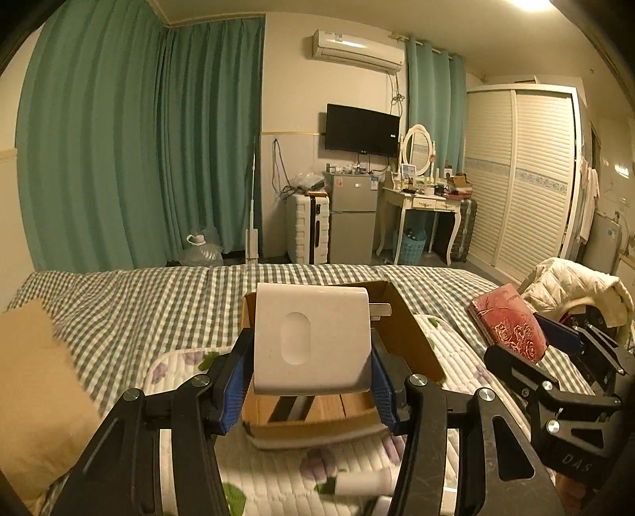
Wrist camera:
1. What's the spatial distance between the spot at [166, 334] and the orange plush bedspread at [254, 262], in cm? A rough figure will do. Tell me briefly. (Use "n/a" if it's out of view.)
n/a
2. Point to a white power adapter. (Use "n/a" if it's out of view.)
[312, 341]
3. I'd like the distance from the camera to the open cardboard box. Use cm. A rough figure will do. Tell me briefly. (Use "n/a" if it's out of view.)
I'd estimate 30 cm.
